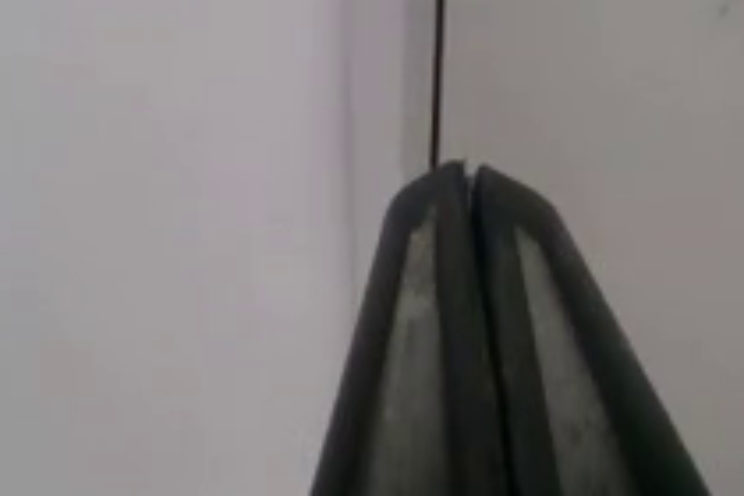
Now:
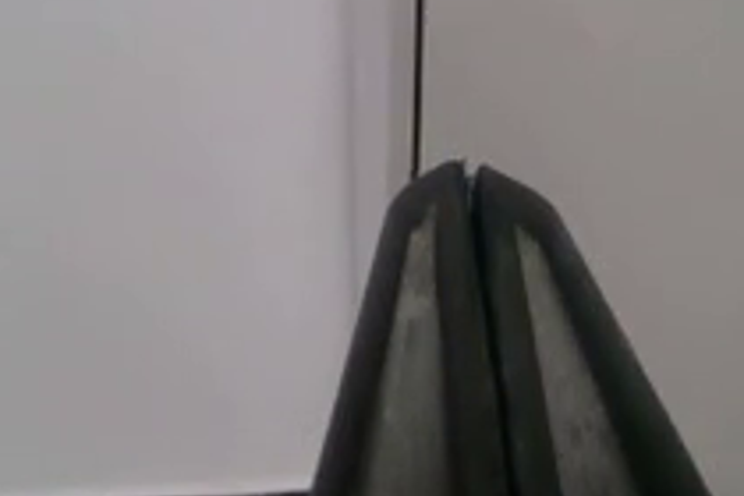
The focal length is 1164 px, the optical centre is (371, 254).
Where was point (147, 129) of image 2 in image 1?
[130, 193]
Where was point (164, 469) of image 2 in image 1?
out of view
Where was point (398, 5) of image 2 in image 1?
[407, 125]
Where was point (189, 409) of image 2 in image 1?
[179, 475]
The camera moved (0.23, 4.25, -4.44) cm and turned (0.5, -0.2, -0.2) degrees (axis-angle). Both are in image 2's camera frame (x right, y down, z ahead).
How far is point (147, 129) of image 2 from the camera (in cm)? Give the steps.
Match in image 1: (130, 193)
Lens distortion: small
Without the rotation = (130, 193) rotated by (-0.5, 0.2, 0.2) degrees = (135, 202)
Parallax in y = 202 - 129 = 73 px
Pixels from centre = 202 - 254 = -52 px
Depth = (focal length * move down - pixels from centre * move ahead) / parallax = (1164 * 4.25 - (-52) * (-4.44)) / 73 = (4947 - 230.88) / 73 = 4716.12 / 73 = 64.6 cm
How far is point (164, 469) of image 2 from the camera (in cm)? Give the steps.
Match in image 1: out of view, so can't triangulate
Depth by eye ~ 82.7 cm
